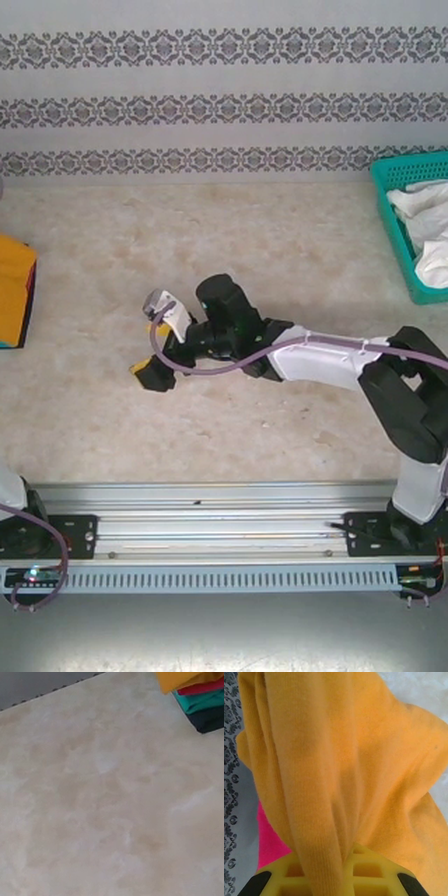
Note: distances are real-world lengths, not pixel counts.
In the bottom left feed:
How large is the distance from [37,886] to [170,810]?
0.12 metres

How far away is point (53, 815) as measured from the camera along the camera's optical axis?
0.34m

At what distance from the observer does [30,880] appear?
11.73 inches

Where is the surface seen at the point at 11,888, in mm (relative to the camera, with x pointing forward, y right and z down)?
(298, -76, 79)

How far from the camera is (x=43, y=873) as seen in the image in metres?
0.30

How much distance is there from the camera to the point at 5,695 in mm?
560

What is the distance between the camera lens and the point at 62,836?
12.63 inches

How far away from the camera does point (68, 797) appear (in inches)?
13.91

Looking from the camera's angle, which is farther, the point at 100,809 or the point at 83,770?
the point at 83,770

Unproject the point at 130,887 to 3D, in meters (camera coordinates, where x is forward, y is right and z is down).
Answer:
(0.267, 0.012, 0.071)

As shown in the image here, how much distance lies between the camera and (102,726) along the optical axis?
1.367 ft

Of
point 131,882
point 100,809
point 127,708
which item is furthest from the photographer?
point 127,708

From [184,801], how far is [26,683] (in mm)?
331

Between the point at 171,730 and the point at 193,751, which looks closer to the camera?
the point at 193,751

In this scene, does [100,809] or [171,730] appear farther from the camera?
[171,730]

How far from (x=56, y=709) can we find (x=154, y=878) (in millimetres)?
264

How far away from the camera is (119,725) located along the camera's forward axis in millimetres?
408

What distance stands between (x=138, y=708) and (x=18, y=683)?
20.9cm

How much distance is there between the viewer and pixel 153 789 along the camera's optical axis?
32.9 centimetres

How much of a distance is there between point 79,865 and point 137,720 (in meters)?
0.17

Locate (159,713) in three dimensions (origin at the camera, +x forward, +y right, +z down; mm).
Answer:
(401, 47, -67)

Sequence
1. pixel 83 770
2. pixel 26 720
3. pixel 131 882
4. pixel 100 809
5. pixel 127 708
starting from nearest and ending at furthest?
pixel 131 882 → pixel 100 809 → pixel 83 770 → pixel 127 708 → pixel 26 720

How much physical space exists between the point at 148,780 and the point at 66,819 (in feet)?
0.25
